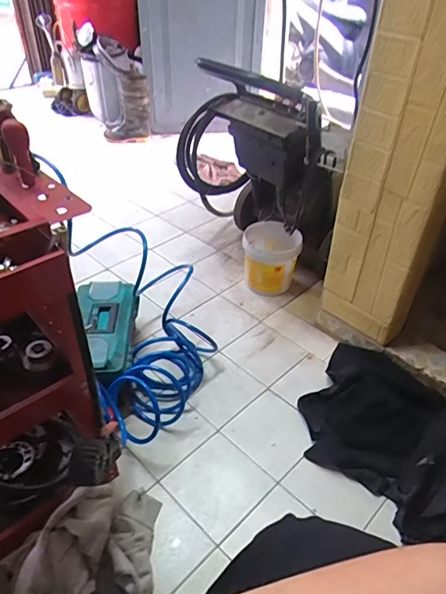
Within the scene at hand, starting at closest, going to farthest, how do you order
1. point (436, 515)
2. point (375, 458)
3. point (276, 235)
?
point (436, 515), point (375, 458), point (276, 235)

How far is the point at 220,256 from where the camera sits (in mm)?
1892

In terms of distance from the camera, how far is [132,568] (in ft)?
2.83

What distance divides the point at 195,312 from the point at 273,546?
3.769ft

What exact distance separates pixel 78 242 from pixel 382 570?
1.95 metres

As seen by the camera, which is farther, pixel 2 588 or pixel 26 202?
pixel 2 588

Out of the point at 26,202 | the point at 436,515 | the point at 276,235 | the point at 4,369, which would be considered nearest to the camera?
the point at 26,202

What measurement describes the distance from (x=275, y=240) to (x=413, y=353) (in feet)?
1.94

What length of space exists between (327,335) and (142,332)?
2.027 feet

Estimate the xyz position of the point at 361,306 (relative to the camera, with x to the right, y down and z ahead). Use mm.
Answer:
(428, 30, 1377)

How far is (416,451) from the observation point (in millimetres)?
1091

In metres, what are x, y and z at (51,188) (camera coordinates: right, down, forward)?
(-0.271, -0.172, 0.704)

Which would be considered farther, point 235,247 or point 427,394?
point 235,247

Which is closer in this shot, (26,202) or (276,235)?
(26,202)

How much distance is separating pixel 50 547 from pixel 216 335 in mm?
827

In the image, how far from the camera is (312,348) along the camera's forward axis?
144.6 centimetres

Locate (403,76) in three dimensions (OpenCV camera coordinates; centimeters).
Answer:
(40.7, -49.9, 100.6)

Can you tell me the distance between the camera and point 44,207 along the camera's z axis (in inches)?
25.45

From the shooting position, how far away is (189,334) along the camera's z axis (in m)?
1.39

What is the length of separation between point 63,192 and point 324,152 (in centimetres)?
94.6

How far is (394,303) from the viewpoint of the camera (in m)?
1.32

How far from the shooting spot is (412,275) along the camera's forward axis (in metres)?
1.26

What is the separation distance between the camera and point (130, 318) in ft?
4.29
